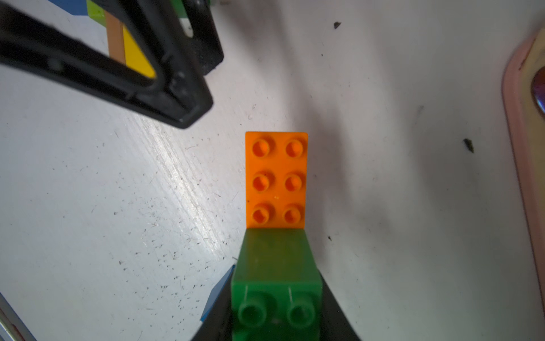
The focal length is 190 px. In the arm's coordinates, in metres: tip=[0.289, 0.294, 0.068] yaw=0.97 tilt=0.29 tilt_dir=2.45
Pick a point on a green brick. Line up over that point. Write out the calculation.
Green brick: at (277, 265)
Going straight down, the gripper lands at: (274, 277)
Error right in the image ≈ 0.000 m
Error up in the image ≈ 0.021 m
Image right, in the arm's axes = (cos(yaw), sin(yaw)) = (cos(0.97), sin(0.97)) = (0.565, 0.825)
Image up, in the arm's axes = (-sin(yaw), cos(yaw)) = (-0.825, 0.565)
Move = error right · image right + error up · image up = 0.000 · (0.565, 0.825) + 0.021 · (-0.825, 0.565) = (-0.017, 0.012) m
Target = tip + move = (0.289, 0.294) + (-0.017, 0.012) = (0.272, 0.306) m
Distance to move = √((-0.017)² + 0.012²) = 0.021 m
Lined up to begin with (within 0.02 m)? 0.021 ≥ 0.02, so no
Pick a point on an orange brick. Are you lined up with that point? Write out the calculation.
Orange brick: at (276, 180)
Going straight down, the gripper lands at: (274, 277)
Error right in the image ≈ 0.001 m
Error up in the image ≈ 0.044 m
Image right, in the arm's axes = (cos(yaw), sin(yaw)) = (cos(0.97), sin(0.97)) = (0.565, 0.825)
Image up, in the arm's axes = (-sin(yaw), cos(yaw)) = (-0.825, 0.565)
Move = error right · image right + error up · image up = 0.001 · (0.565, 0.825) + 0.044 · (-0.825, 0.565) = (-0.036, 0.026) m
Target = tip + move = (0.289, 0.294) + (-0.036, 0.026) = (0.253, 0.320) m
Distance to move = √((-0.036)² + 0.026²) = 0.044 m
Lined up (within 0.02 m)? 0.044 ≥ 0.02, so no
